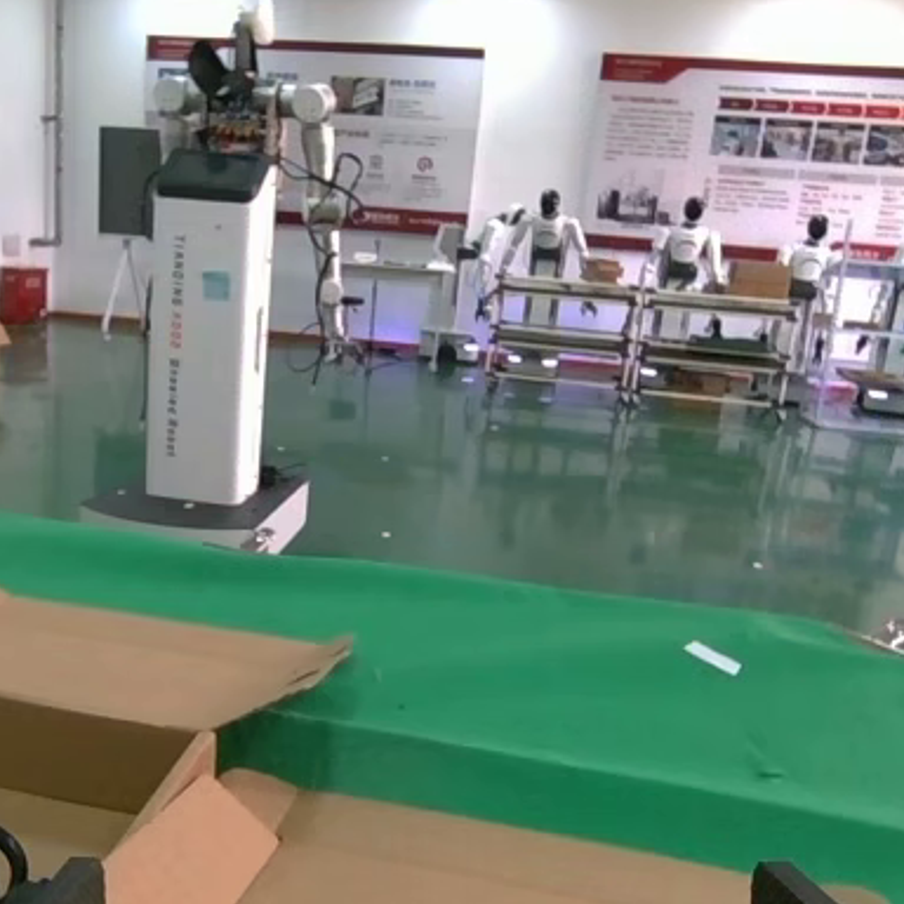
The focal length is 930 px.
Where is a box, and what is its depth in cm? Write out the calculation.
Location: (754, 281)
Opposite edges: (731, 277), (790, 282)
Size in pixels = sqrt((790 - 731)^2 + (282 - 277)^2) = 59 px
Actual size ≈ 34.1 cm
Depth = focal length * actual size / size in pixels = 930 * 34.1 / 59 = 537.5 cm
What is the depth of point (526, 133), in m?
6.134
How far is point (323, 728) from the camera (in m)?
0.515
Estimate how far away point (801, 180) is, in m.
5.880
